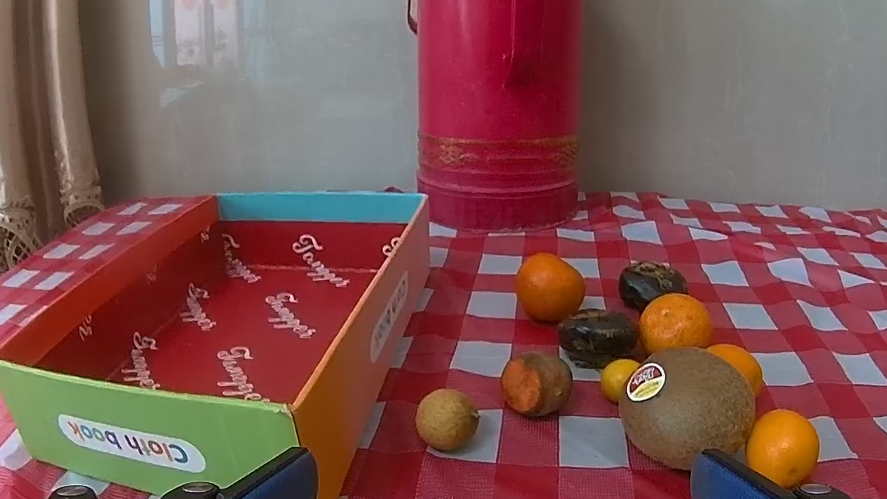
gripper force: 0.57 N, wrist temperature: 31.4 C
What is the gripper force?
The gripper force is 0.57 N.

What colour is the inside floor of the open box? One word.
Red

I'd like to know the distance between the brown kiwi located at column 686, row 416 and the small tan longan located at column 448, row 419. (Unit: cm)
Close to 9.6 cm.

Range to the half-orange brown fruit located at column 535, row 384 (cm)?
Somewhere near 24.9 cm.

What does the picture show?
An open, empty box sits beside a group of fruits on a covered table, with a large thermos-like container behind them.

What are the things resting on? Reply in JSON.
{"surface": "red and white checked tablecloth"}

